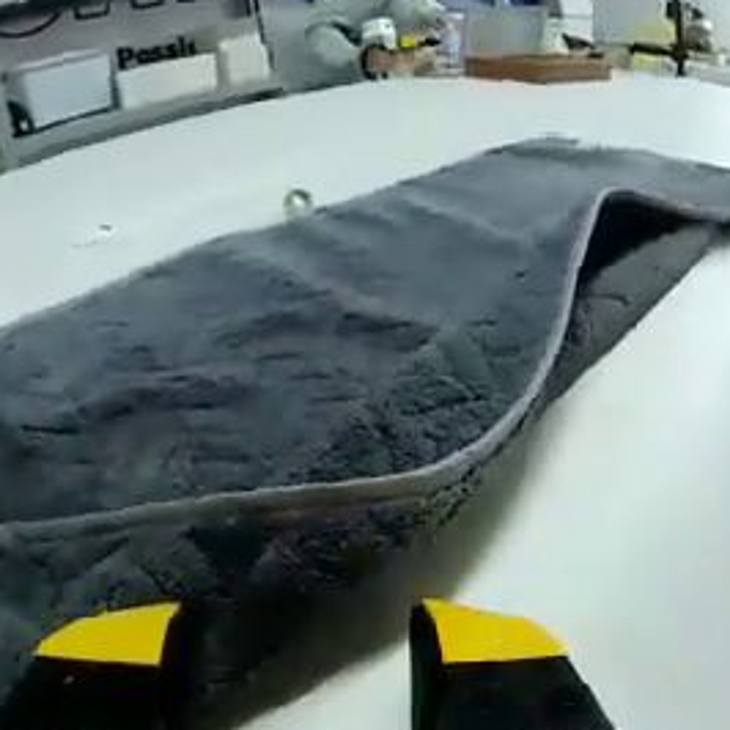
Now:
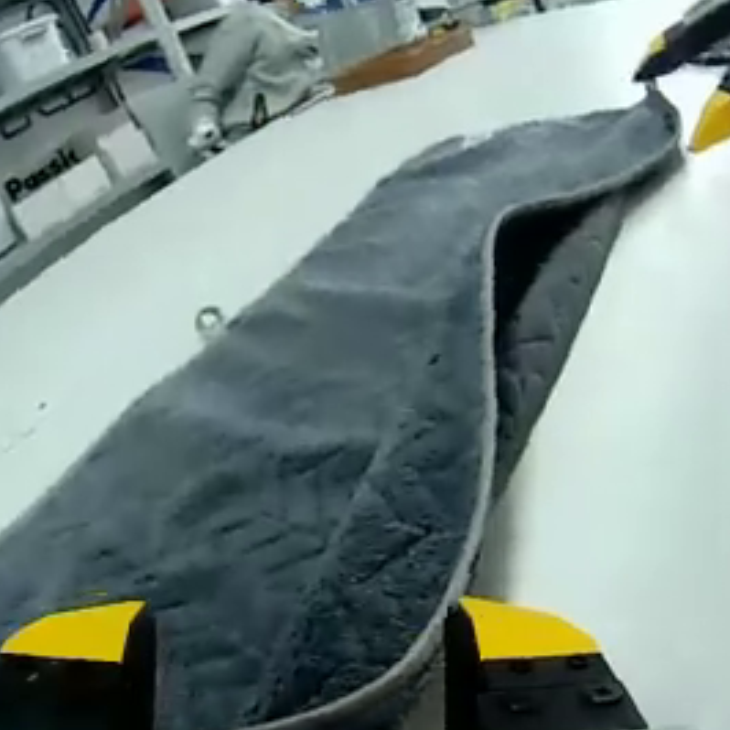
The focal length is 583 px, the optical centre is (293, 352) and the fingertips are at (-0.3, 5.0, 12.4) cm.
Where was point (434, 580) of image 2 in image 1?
[471, 437]
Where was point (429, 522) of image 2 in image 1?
[481, 391]
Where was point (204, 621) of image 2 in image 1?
[227, 427]
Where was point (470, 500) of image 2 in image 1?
[522, 385]
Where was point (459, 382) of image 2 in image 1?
[539, 297]
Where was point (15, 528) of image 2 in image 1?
[50, 313]
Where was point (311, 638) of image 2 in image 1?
[340, 447]
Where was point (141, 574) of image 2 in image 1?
[171, 375]
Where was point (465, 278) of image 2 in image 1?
[561, 229]
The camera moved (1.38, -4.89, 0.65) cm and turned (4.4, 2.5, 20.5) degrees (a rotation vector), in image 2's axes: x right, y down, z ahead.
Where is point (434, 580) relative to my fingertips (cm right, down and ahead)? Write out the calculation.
Same point in image 1: (471, 437)
Lens distortion: too large to triangulate
Estimated depth ≈ 16.2 cm
Right of the camera ≈ 4.2 cm
Down from the camera ≈ 6.8 cm
Offset = (right, down, depth) - fingertips = (4.2, 6.8, 16.2) - (-0.3, 5.0, 12.4) = (4.5, 1.8, 3.8) cm
Between the fingers? no
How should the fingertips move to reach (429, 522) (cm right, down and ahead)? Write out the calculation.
Same point in image 1: (481, 391)
Lens distortion: small
Corrected for the turn = (481, 391) rotated by (-4.4, -2.5, -20.5) degrees = (464, 371)
Shift in y = 371 - 522 = -151 px
Pixels from centre = 371 - 352 = 19 px
Depth = (focal length * move down - pixels from centre * move ahead) / shift = (583 * (-4.89) - 19 * 0.65) / (-151) = (-2850.87 - 12.35) / (-151) = -2863.22 / (-151) = 19.0 cm
Right of the camera ≈ 4.6 cm
Down from the camera ≈ 5.8 cm
Offset = (right, down, depth) - fingertips = (4.6, 5.8, 19.0) - (-0.3, 5.0, 12.4) = (4.9, 0.8, 6.6) cm
Between the fingers? no
